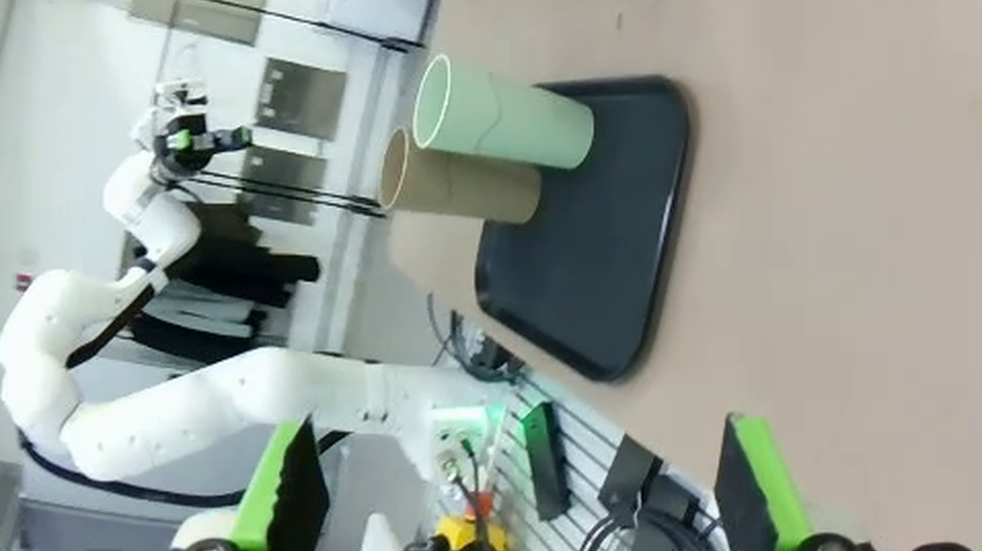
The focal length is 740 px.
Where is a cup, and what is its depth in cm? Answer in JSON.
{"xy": [473, 112], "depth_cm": 64.3}
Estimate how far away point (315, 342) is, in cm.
467.7
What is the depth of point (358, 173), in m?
4.630
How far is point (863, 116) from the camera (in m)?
0.416
